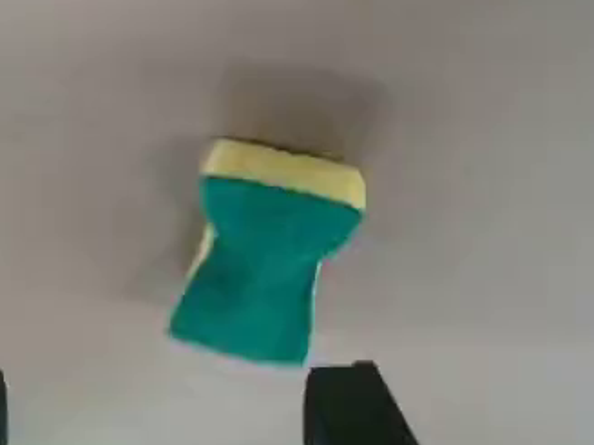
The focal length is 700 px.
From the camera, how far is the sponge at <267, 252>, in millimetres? The sponge at <267, 252> sits about 320 mm away.
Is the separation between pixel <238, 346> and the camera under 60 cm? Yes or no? yes
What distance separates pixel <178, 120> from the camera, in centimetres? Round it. 31 cm or so.
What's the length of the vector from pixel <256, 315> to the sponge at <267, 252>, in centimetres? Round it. I'd say 4 cm.
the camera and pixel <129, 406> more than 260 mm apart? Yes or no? yes
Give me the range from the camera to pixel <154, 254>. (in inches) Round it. Somewhere near 14 in.
